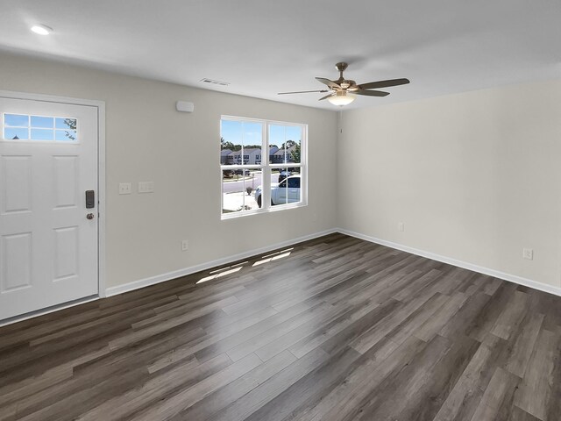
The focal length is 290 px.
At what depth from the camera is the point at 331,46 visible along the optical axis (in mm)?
2436

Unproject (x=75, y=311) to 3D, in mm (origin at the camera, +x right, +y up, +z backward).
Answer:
(-2119, -1048, -2963)

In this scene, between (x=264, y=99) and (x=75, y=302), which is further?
(x=264, y=99)

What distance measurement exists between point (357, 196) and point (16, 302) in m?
5.09

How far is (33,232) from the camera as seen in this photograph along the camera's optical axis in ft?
9.32

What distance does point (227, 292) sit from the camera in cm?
339

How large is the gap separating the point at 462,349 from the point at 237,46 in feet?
10.4

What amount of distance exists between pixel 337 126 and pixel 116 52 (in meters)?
4.14

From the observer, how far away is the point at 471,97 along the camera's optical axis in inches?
154

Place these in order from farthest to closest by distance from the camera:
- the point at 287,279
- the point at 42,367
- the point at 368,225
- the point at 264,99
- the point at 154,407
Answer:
the point at 368,225, the point at 264,99, the point at 287,279, the point at 42,367, the point at 154,407

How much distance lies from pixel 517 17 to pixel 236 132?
3331 millimetres

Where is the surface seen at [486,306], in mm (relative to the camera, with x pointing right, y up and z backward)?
(2216, -1035, -3086)

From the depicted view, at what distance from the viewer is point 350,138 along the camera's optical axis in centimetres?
558

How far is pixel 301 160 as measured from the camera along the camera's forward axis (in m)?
5.37

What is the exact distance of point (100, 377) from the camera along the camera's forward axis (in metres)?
2.06

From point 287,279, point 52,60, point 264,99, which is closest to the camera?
point 52,60

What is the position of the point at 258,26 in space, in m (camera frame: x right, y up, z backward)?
(-0.16, 1.34, -2.09)

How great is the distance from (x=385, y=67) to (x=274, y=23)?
145 centimetres

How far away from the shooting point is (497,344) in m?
2.45

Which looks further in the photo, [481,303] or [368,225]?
[368,225]

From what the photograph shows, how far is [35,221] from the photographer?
2840 mm

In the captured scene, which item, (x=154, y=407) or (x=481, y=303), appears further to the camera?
(x=481, y=303)

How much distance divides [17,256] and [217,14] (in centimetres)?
289
